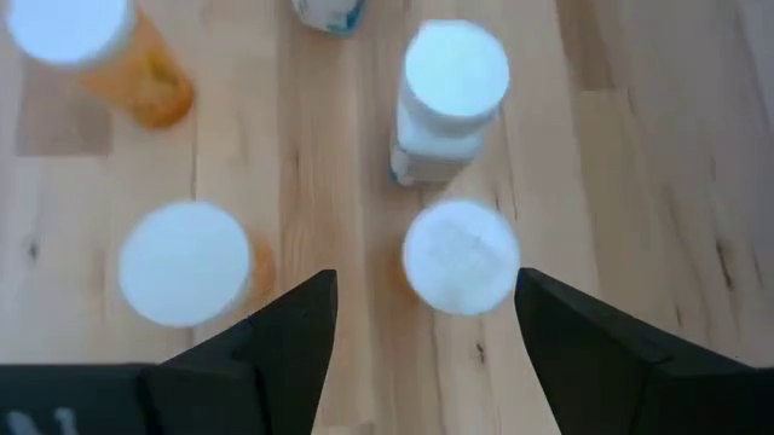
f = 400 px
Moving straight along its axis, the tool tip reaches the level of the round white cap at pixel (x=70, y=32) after 6.6 cm.
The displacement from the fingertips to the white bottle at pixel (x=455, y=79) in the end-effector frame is 1.2 cm to the right, 5.4 cm up and 5.5 cm forward.
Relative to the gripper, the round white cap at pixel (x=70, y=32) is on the left.
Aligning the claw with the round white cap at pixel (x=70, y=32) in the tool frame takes 13.2 cm to the left and 7.1 cm up.
